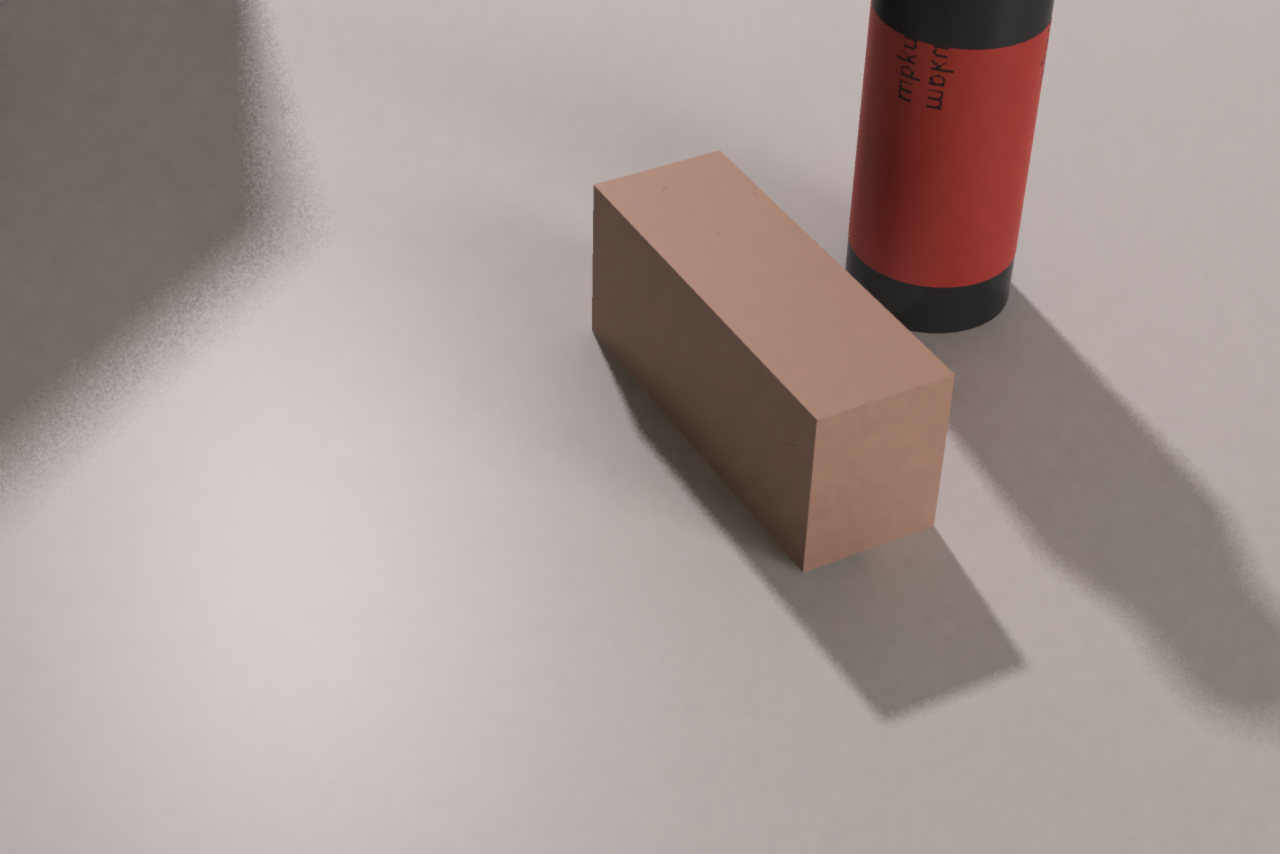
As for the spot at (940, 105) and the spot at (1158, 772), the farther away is the spot at (940, 105).
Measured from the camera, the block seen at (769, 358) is 51 cm away.
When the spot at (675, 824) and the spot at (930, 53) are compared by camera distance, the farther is the spot at (930, 53).
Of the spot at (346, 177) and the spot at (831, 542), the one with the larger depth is the spot at (346, 177).
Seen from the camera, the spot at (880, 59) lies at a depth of 56 cm.
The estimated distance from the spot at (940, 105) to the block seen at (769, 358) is 9 cm.
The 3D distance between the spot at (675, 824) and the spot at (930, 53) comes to 20 cm.
